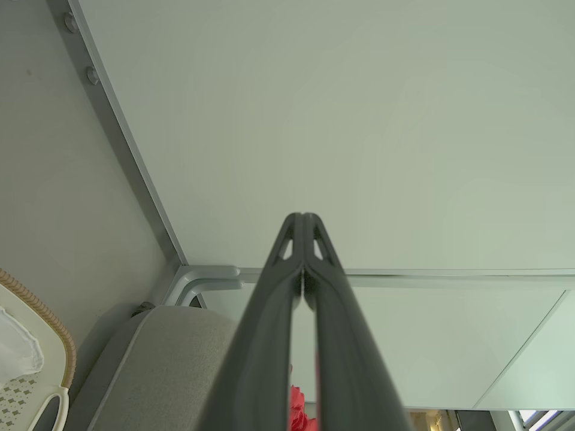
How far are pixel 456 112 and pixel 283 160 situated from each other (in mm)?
327

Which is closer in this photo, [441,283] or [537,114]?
[537,114]

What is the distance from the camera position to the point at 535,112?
1.585 feet

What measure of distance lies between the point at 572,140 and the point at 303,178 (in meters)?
0.505

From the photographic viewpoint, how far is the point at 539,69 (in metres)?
0.444

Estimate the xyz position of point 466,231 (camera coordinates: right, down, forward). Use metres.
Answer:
(0.414, 0.038, 0.650)

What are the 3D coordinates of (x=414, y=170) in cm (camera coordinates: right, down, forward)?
(25.8, -9.0, 58.0)

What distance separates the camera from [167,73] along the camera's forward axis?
1.691ft

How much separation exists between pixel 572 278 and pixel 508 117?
521mm

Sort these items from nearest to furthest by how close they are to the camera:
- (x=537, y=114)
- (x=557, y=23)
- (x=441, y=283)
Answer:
(x=557, y=23) < (x=537, y=114) < (x=441, y=283)

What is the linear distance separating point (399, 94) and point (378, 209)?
0.244 meters

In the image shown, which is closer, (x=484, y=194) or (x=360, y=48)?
(x=360, y=48)

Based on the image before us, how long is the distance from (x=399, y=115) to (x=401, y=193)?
16.7 cm

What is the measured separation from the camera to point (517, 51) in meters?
0.437

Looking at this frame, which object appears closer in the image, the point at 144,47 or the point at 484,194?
the point at 144,47

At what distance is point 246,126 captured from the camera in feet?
1.841

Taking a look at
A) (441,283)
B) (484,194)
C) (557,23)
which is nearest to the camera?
(557,23)

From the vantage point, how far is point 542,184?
0.555m

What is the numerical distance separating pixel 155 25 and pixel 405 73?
16.38 inches

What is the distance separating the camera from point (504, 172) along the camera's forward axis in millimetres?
554

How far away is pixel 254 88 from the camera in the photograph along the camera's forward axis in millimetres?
519

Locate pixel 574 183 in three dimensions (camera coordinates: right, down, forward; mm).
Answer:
(577, -66, 543)

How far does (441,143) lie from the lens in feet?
1.772
